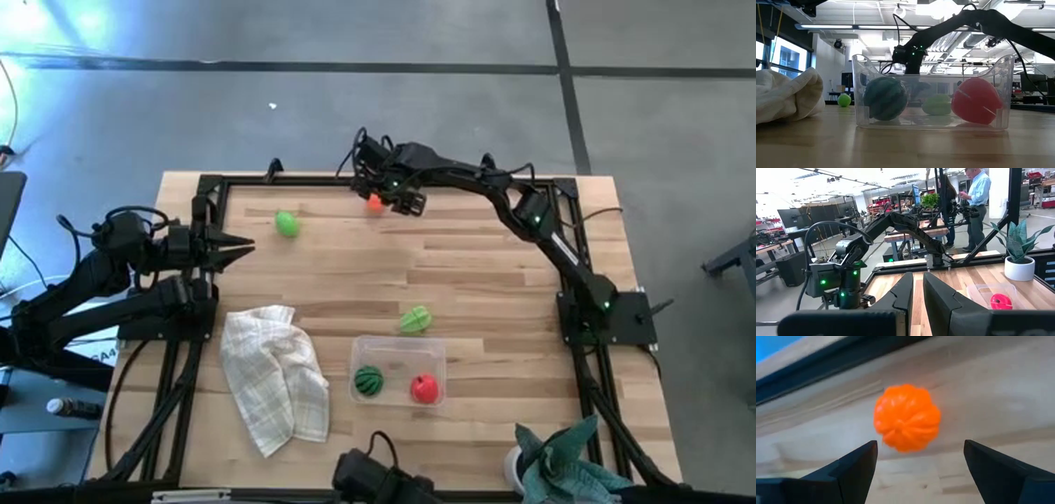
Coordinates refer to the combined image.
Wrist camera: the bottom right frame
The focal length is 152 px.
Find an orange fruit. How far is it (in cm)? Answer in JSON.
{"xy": [906, 417], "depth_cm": 10.1}
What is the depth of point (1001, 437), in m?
0.122
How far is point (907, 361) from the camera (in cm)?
12.9
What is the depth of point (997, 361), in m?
0.110
